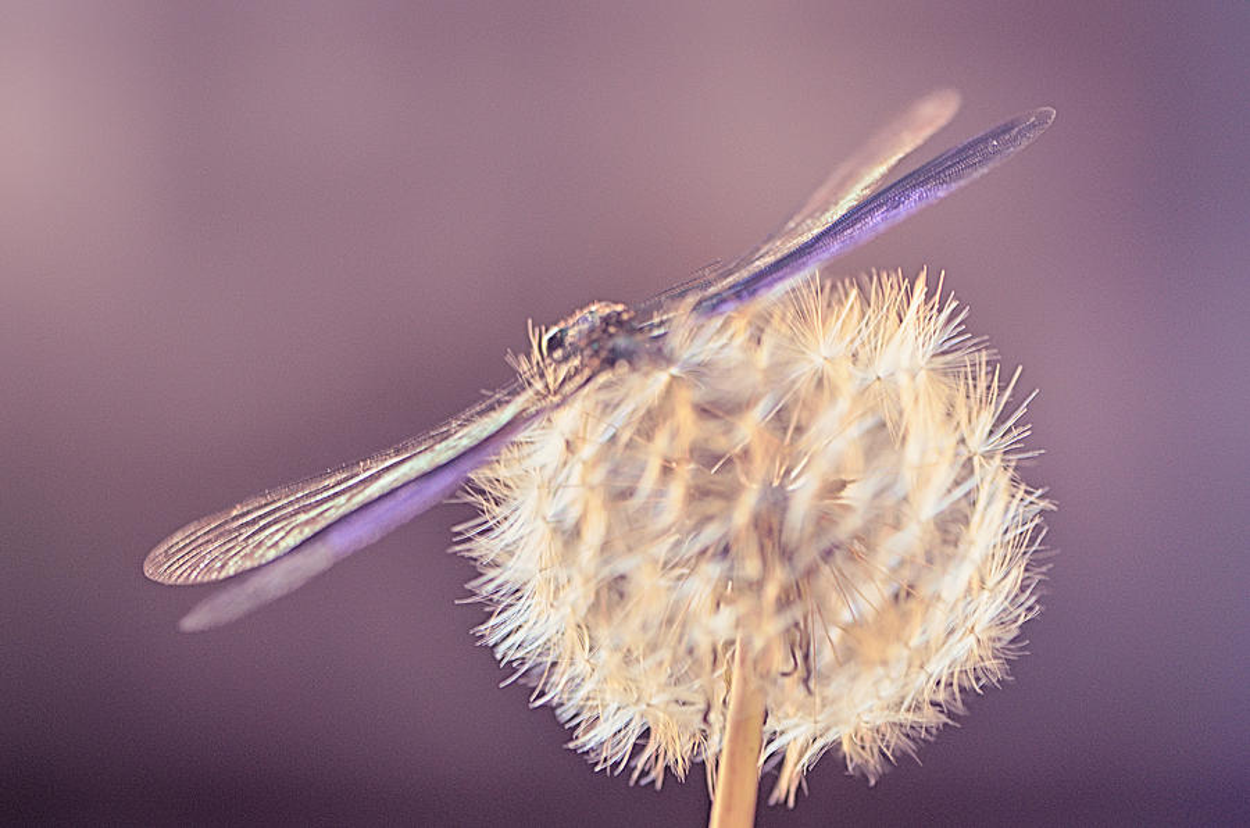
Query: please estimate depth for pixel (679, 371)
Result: 10.6 cm
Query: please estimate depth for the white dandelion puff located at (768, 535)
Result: 10.4 cm
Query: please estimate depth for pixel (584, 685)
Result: 11.4 cm
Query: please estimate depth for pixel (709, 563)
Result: 10.5 cm
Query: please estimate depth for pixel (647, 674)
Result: 11.2 cm
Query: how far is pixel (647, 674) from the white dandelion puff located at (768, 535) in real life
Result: 1.4 cm
